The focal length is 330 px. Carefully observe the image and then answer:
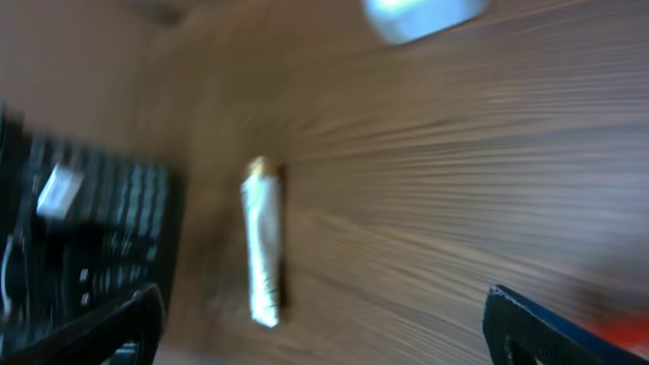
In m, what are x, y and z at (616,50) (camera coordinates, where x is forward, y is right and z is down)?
(0.258, 0.229, -0.103)

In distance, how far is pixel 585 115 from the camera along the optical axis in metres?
0.26

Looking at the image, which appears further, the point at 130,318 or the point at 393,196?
the point at 393,196

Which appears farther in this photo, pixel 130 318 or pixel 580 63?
pixel 580 63

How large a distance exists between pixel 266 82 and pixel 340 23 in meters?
0.15

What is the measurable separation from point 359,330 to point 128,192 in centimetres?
43.4

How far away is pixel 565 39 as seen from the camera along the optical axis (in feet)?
0.92

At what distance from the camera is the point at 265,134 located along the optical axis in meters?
0.51

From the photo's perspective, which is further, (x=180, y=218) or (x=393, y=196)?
(x=180, y=218)

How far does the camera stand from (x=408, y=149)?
35.8cm

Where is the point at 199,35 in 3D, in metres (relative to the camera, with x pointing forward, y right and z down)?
(0.714, -0.273, -0.321)

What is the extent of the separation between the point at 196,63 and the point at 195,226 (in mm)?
350

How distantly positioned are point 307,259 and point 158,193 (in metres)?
0.33

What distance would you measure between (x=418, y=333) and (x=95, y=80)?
95.2cm

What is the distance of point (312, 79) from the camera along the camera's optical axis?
18.42 inches

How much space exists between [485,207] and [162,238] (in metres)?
0.54

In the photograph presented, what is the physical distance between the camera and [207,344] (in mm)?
524

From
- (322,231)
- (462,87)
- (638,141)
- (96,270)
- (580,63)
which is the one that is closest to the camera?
(638,141)

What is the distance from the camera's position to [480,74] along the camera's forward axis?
1.054 ft

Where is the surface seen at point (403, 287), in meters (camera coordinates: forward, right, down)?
(0.337, 0.081, 0.106)

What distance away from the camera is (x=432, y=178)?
0.34m

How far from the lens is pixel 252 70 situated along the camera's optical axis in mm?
564

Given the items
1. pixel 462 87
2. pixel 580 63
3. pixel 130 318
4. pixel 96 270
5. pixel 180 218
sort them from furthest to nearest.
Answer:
pixel 180 218
pixel 96 270
pixel 462 87
pixel 580 63
pixel 130 318
